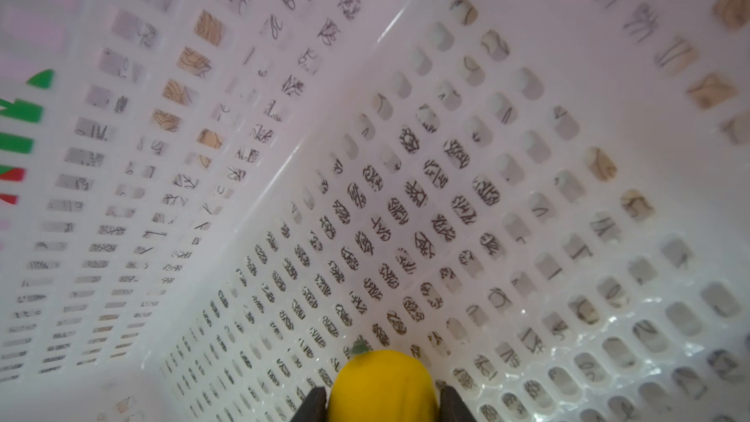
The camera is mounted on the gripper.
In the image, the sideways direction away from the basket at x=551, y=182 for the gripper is left.
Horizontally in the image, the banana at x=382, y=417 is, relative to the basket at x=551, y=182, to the left.
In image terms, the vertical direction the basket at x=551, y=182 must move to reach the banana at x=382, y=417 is down.
